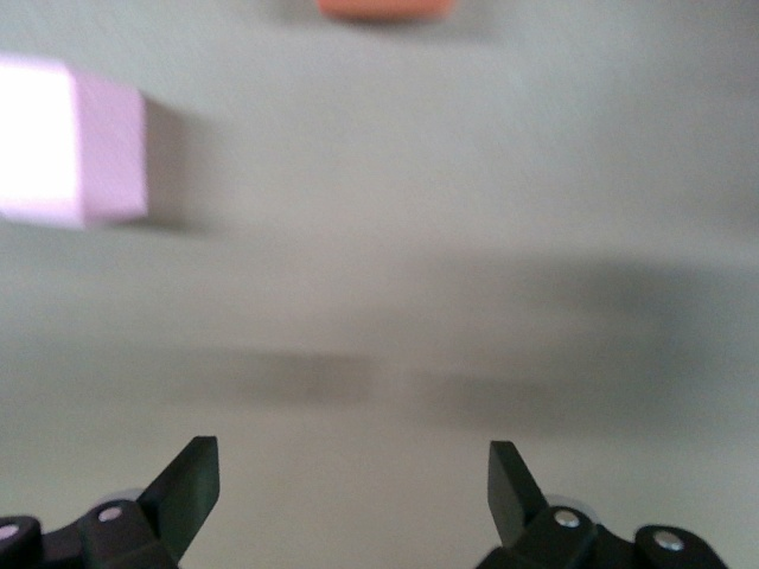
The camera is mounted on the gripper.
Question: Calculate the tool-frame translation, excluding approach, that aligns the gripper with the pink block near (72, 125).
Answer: 11.0 centimeters left, 12.5 centimeters up

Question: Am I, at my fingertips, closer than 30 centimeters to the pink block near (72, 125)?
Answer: Yes

